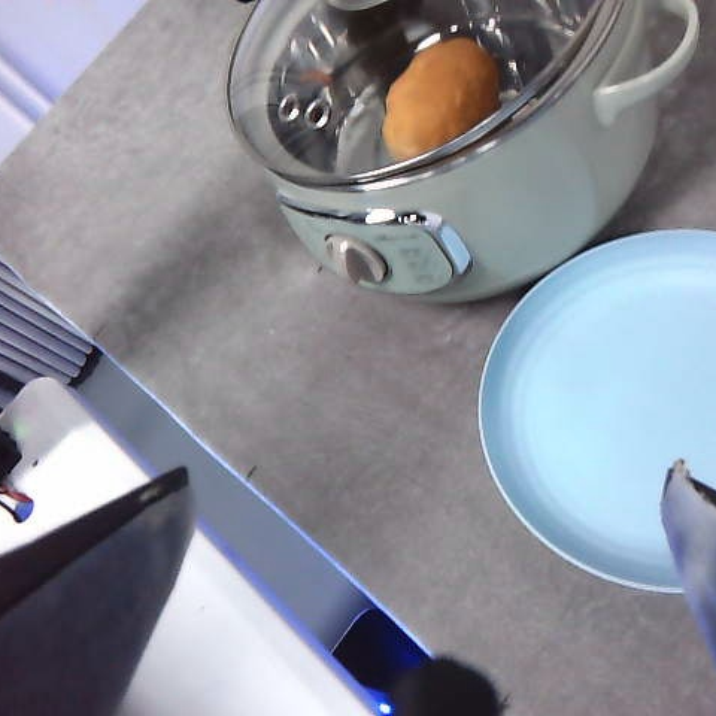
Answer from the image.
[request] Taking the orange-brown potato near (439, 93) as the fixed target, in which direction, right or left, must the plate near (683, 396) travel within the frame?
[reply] left
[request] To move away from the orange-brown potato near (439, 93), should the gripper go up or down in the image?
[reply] down
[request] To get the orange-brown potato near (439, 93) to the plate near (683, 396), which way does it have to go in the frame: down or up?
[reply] down
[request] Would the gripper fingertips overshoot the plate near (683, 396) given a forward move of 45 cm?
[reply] Yes
